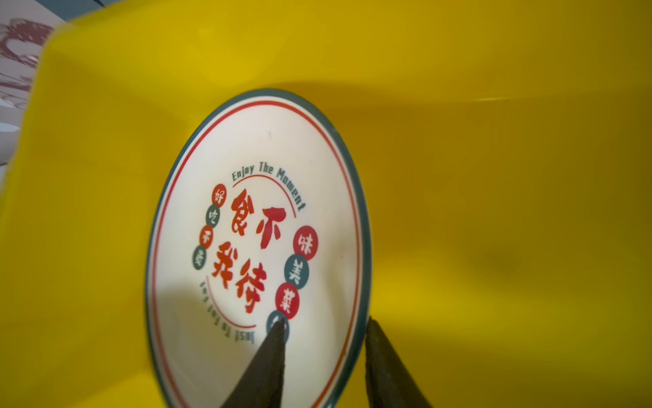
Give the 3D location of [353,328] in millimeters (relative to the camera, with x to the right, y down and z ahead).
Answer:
(12, 48, 93)

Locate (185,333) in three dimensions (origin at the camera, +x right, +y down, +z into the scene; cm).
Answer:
(-9.7, 8.6, 16.1)

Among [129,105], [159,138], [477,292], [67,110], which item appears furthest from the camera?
[159,138]

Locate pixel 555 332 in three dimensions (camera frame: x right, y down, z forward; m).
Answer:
(0.111, 0.059, 0.110)

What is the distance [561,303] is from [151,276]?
0.868 ft

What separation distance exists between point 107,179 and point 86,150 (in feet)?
0.074

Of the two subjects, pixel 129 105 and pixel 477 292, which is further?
pixel 129 105

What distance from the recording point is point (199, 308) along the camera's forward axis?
16.0 cm

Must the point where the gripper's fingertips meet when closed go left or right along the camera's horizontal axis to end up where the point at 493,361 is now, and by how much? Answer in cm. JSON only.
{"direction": "right", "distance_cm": 8.6}

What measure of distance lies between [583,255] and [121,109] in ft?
1.007

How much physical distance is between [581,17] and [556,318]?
120mm

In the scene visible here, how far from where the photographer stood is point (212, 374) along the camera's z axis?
0.471 ft

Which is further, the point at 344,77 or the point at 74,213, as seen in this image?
the point at 74,213

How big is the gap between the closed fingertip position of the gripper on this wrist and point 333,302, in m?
0.014

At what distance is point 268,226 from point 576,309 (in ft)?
0.528

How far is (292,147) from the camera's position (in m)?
0.130

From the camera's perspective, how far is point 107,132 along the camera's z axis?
17.4 centimetres

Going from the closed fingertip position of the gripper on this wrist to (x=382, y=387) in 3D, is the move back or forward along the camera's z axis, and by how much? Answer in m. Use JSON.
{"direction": "back", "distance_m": 0.027}

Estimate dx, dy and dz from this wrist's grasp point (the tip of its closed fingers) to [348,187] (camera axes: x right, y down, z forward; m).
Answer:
(0.011, -0.057, 0.008)

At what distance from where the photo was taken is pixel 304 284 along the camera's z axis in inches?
4.74

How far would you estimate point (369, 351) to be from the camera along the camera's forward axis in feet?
0.266

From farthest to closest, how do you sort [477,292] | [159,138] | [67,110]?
[159,138] → [67,110] → [477,292]

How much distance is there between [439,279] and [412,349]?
4.0 cm

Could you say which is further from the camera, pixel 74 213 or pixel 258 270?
pixel 74 213

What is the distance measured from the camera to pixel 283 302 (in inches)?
5.01

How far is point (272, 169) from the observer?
0.141 metres

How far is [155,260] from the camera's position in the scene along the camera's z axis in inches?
7.27
